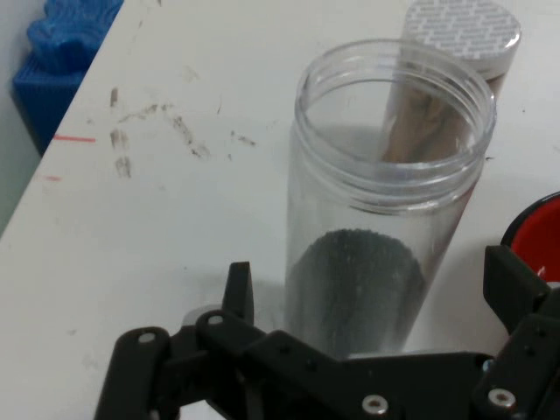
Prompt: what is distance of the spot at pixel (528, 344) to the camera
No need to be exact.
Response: 0.11 m.

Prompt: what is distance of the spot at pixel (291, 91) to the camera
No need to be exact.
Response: 0.46 m.

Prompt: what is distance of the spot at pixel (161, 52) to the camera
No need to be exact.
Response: 0.49 m.

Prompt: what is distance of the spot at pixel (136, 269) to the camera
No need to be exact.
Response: 0.35 m.

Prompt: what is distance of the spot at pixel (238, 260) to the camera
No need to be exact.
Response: 0.35 m.

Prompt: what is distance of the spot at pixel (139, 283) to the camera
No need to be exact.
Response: 0.34 m.

